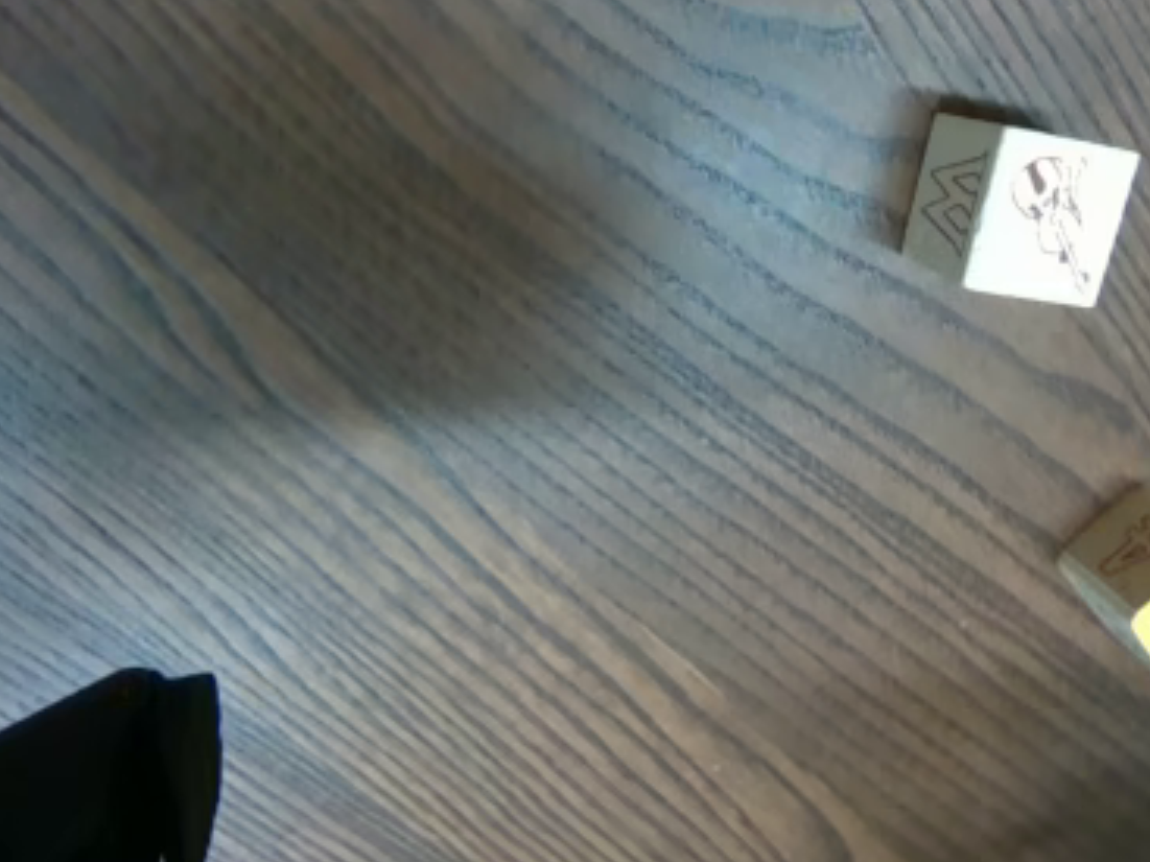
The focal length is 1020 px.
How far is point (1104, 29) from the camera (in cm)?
21.3
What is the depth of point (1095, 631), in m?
0.266
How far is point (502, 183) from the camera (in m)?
0.196
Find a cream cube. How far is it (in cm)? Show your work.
Position in the image: (1016, 211)
Opposite edges: (917, 192), (1116, 234)
Apparent size = √((1116 - 917)² + (234 - 192)²) = 203 px
Actual size ≈ 3.9 cm
Depth = focal length · actual size / apparent size = 1020 · 3.9 / 203 = 19.6 cm
